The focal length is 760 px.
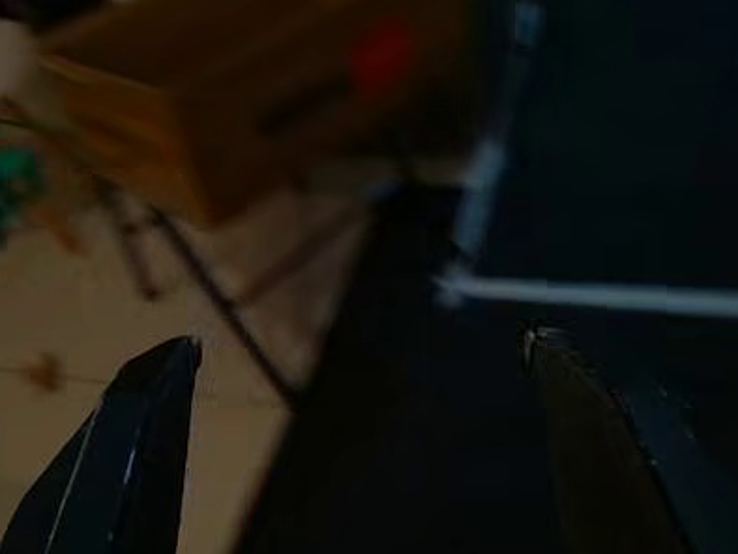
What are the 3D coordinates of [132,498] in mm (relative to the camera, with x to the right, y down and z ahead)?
(-24, 22, 75)

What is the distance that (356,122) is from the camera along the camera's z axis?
0.906 meters

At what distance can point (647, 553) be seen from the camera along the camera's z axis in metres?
0.077

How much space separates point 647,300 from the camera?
109.1 centimetres

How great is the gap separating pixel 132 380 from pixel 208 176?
725 millimetres

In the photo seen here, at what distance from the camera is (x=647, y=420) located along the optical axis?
85 millimetres

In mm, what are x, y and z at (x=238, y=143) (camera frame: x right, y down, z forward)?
(-141, -144, 798)

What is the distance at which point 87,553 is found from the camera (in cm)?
6.8

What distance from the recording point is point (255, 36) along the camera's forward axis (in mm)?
1056

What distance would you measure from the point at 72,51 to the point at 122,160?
0.163m

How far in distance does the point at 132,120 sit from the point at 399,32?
13.12 inches

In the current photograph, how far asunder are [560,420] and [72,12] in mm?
1043

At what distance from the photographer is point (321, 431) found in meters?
1.043

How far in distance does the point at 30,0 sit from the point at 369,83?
0.465m

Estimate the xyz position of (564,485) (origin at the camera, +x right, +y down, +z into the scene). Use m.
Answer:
(0.024, 0.026, 0.097)

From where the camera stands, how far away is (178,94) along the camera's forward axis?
731 millimetres

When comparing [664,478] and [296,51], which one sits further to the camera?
[296,51]

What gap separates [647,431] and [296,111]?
787 mm

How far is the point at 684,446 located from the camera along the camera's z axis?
8.3 centimetres

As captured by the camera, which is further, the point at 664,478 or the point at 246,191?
the point at 246,191
